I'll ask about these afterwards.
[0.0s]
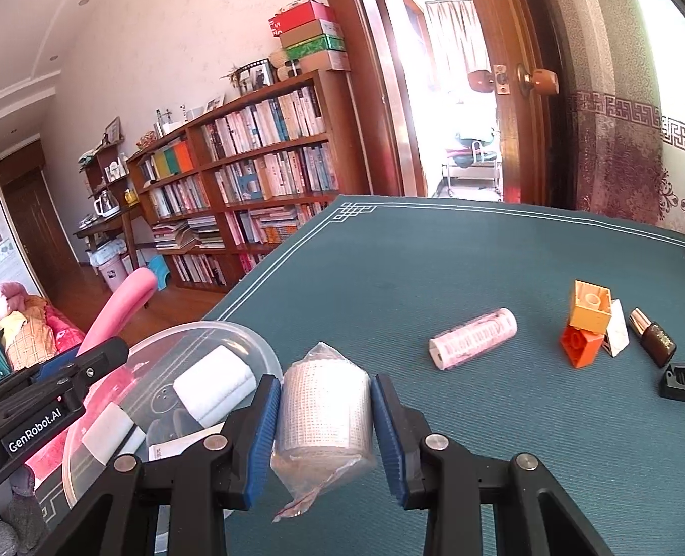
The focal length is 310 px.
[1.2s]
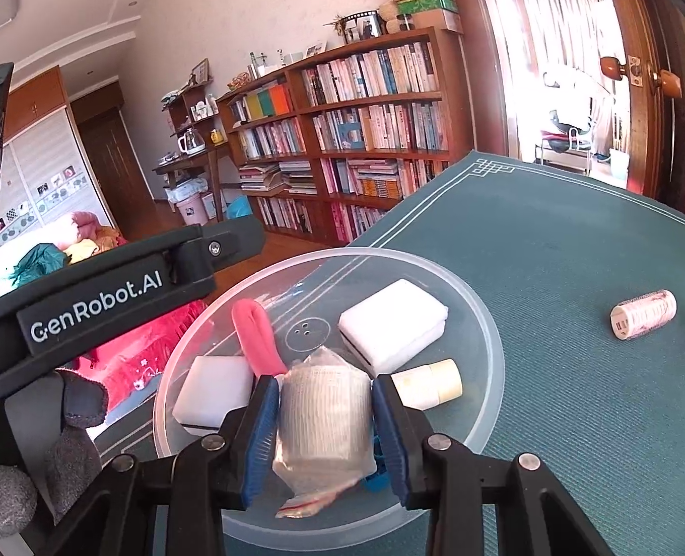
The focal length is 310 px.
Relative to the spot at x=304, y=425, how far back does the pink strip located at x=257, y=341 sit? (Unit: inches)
By about 4.2 in.
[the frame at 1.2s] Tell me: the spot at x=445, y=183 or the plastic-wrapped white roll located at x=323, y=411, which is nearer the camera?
The plastic-wrapped white roll located at x=323, y=411 is the nearer one.
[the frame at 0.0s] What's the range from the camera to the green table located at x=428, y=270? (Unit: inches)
Roughly 13.1 in from the viewpoint.
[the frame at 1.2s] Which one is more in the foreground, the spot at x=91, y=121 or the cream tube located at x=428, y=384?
Closer: the cream tube located at x=428, y=384
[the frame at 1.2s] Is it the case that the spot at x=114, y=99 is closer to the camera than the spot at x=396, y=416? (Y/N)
N
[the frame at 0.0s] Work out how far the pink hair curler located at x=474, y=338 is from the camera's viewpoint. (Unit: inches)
Close to 8.2 in.
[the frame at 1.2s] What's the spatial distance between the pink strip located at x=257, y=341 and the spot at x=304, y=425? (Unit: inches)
I get 4.5 in.
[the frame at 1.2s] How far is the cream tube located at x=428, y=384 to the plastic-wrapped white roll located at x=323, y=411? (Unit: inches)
About 3.2 in apart.
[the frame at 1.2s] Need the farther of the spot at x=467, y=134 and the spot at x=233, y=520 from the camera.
Probably the spot at x=467, y=134.
